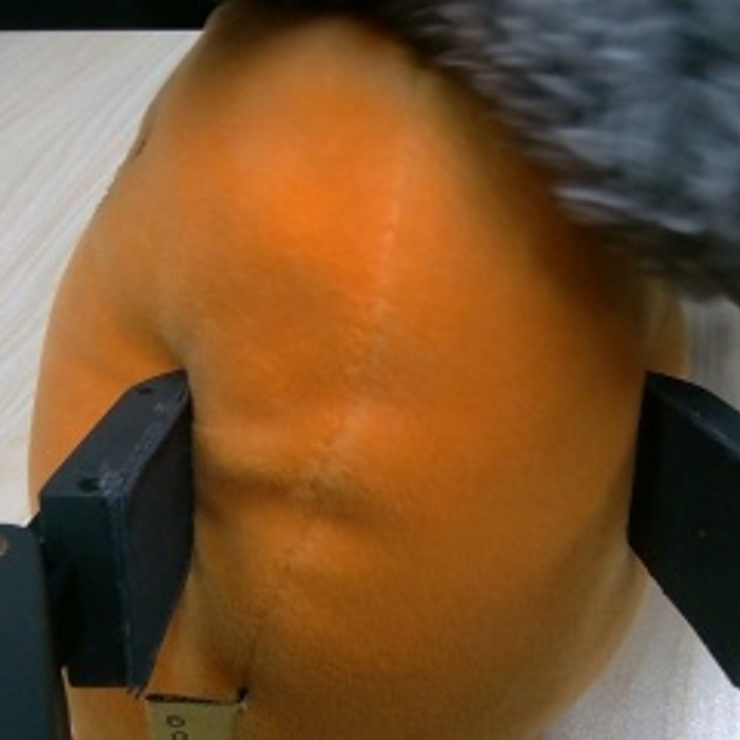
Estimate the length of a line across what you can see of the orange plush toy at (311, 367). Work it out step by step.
Actual span ~ 8.2 cm
Edges: (54, 318), (632, 429)
Span in the image = sqrt((632 - 54)**2 + (429 - 318)**2) = 589 px
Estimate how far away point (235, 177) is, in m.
0.075
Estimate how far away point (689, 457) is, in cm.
8.1
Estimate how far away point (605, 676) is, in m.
0.145
